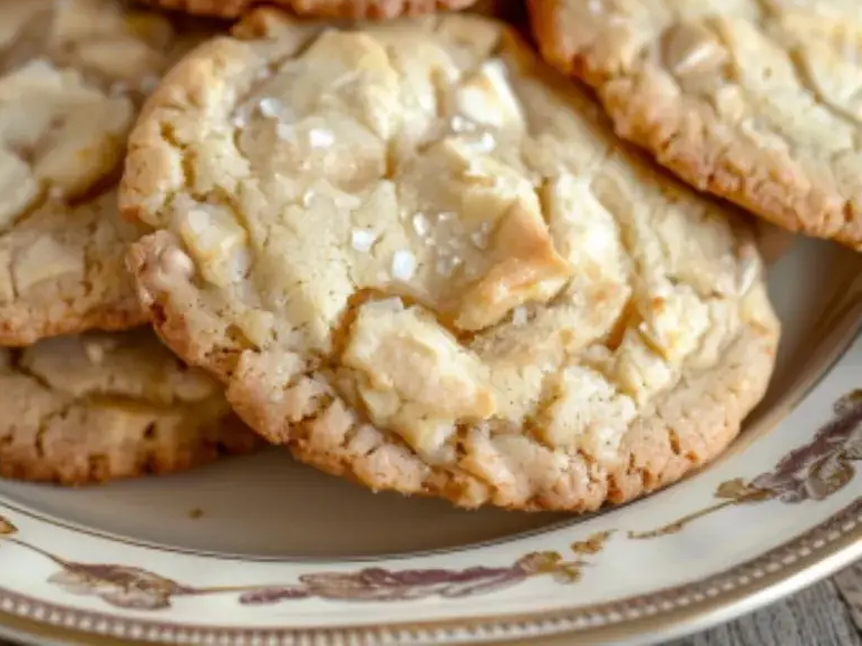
Question: How long do you think the cookie at <441, 266> is? Use a full sentence.
Answer: Measured end to end, the cookie at <441, 266> is approximately 82 millimetres.

Question: Tell me how far into the scene the cookie at <441, 266> sits, measured from the camera. Use a full sentence.
Answer: The photo places the cookie at <441, 266> at a depth of 231 millimetres.

